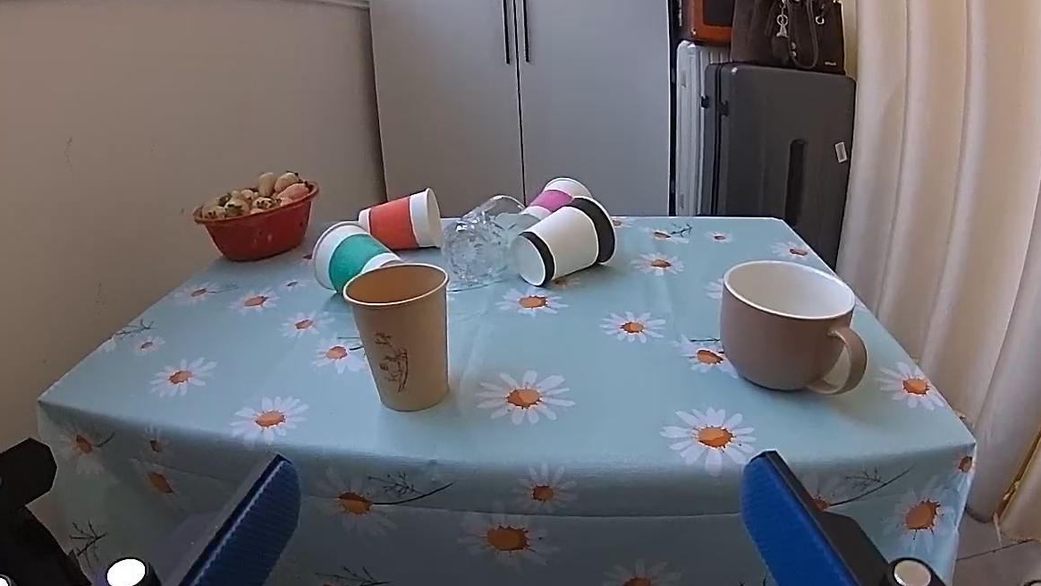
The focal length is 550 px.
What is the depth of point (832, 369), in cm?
34.5
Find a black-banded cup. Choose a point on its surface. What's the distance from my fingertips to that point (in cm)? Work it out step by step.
Where the fingertips would meet: pixel (521, 460), depth ~ 12.9 cm
Black-banded cup: pixel (564, 245), depth ~ 54.2 cm
Ahead = object depth - fingertip depth = 54.2 - 12.9 = 41.3 cm
Right of the fingertips ~ 4.7 cm
Down from the fingertips ~ -9.9 cm
Straight-line distance = sqrt(ahead**2 + right**2 + down**2) = sqrt(41.3**2 + 4.7**2 + (-9.9)**2) = 42.7 cm
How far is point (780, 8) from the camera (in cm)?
112.4
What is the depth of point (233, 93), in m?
1.069
